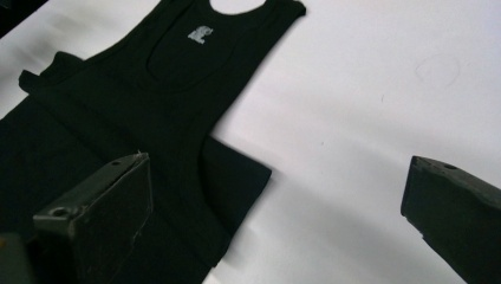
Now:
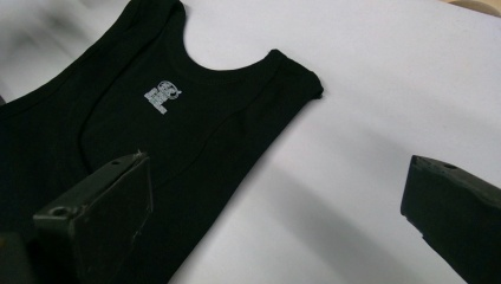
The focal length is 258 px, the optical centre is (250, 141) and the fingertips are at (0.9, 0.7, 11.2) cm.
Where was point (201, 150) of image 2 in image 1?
[230, 55]
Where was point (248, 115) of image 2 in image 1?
[259, 31]
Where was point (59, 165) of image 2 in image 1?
[135, 80]
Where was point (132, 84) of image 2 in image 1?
[179, 31]
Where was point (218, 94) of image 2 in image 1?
[237, 25]
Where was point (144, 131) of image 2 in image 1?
[190, 54]
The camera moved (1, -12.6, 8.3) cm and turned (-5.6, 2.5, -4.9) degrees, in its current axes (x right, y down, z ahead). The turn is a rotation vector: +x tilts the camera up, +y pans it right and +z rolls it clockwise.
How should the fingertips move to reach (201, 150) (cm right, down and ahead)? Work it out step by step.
Same point in image 1: (230, 55)
Lens distortion: small
Corrected for the turn = (230, 55) rotated by (5.6, -2.5, 4.9) degrees = (226, 24)
Parallax in y = 24 - 150 = -126 px
Pixels from centre = 24 - 141 = -117 px
Depth = (focal length * move down - pixels from centre * move ahead) / parallax = (258 * (-12.6) - (-117) * 8.3) / (-126) = (-3250.8 - (-971.1)) / (-126) = -2279.7 / (-126) = 18.1 cm
Right of the camera = (x - centre x) * depth / focal length = (201 - 250) * 18.1 / 258 = -3.4 cm
Down from the camera = (y - centre y) * depth / focal length = (150 - 141) * 18.1 / 258 = 0.6 cm
Offset = (right, down, depth) - fingertips = (-3.4, 0.6, 18.1) - (0.9, 0.7, 11.2) = (-4.3, -0.1, 6.9) cm
Between the fingers? no
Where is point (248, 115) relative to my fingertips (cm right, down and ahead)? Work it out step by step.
Same point in image 1: (259, 31)
Lens distortion: small
Corrected for the turn = (259, 31) rotated by (5.6, -2.5, 4.9) degrees = (259, 1)
Parallax in y = 1 - 115 = -114 px
Pixels from centre = 1 - 141 = -140 px
Depth = (focal length * move down - pixels from centre * move ahead) / parallax = (258 * (-12.6) - (-140) * 8.3) / (-114) = (-3250.8 - (-1162)) / (-114) = -2088.8 / (-114) = 18.3 cm
Right of the camera = (x - centre x) * depth / focal length = (248 - 250) * 18.3 / 258 = -0.1 cm
Down from the camera = (y - centre y) * depth / focal length = (115 - 141) * 18.3 / 258 = -1.8 cm
Offset = (right, down, depth) - fingertips = (-0.1, -1.8, 18.3) - (0.9, 0.7, 11.2) = (-1.0, -2.5, 7.1) cm
Between the fingers? no
